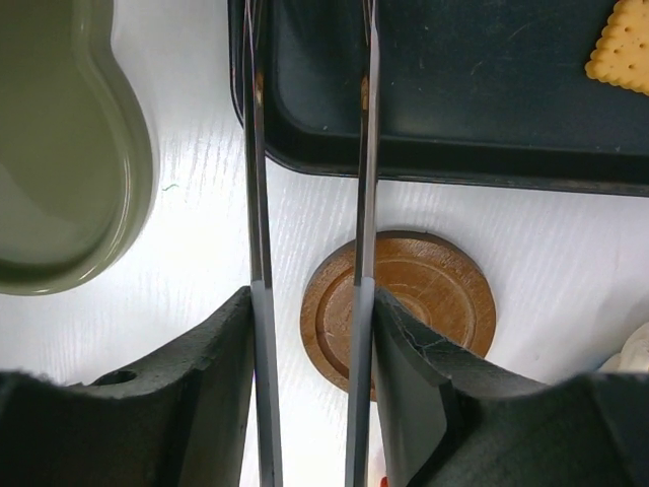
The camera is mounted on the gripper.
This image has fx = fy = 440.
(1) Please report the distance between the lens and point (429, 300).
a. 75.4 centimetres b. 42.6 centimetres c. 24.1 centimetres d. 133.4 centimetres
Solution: c. 24.1 centimetres
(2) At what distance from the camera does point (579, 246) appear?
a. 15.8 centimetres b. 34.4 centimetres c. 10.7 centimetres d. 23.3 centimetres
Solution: d. 23.3 centimetres
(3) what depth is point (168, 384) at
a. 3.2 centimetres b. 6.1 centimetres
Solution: b. 6.1 centimetres
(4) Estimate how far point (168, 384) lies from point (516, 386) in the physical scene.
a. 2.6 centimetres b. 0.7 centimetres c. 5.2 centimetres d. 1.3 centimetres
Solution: c. 5.2 centimetres
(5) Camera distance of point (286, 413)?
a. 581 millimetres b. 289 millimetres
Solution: b. 289 millimetres
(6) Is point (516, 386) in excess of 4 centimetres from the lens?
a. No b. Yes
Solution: b. Yes
